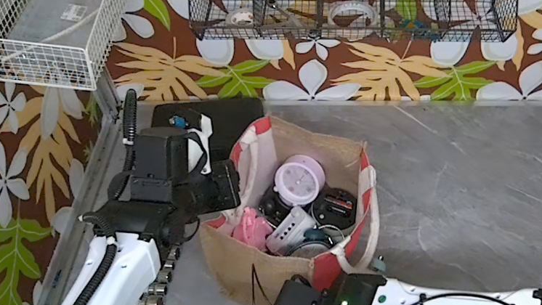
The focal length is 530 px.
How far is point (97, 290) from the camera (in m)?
0.494
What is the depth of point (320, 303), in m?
0.654
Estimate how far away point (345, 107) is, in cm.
123.5
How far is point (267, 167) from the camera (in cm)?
95.9
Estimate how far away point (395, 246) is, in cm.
100.5
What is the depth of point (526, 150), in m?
1.148
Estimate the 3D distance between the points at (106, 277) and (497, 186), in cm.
79.5
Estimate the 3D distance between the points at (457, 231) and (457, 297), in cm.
48.4
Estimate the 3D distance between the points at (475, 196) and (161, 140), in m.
0.668
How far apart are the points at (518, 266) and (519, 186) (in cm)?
18.8
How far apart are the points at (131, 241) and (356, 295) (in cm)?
24.9
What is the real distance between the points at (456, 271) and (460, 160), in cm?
27.1
